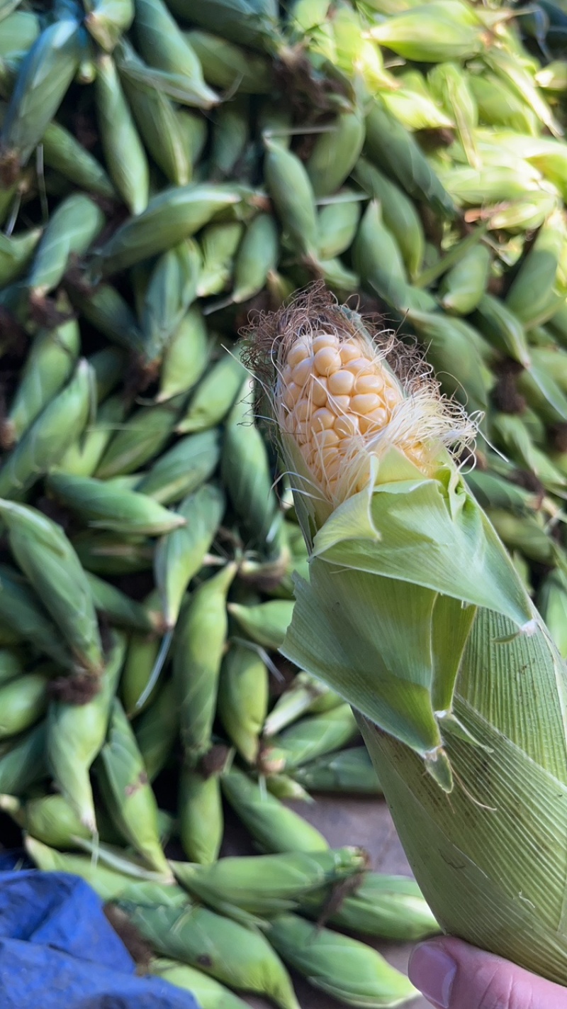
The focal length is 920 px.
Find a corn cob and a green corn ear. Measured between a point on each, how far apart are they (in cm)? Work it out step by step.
Corn cob: at (269, 817), depth ≈ 138.9 cm
Green corn ear: at (83, 739), depth ≈ 130.2 cm
Gap in the image plane ≈ 29.6 cm
Depth gap = 138.9 - 130.2 = 8.7 cm
Straight-line distance = sqrt(gap in the image plane^2 + depth gap^2) = sqrt(29.6^2 + 8.7^2) = 30.9 cm
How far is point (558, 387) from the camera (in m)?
1.682
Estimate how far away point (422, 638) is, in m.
0.748
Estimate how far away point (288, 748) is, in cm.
143.2
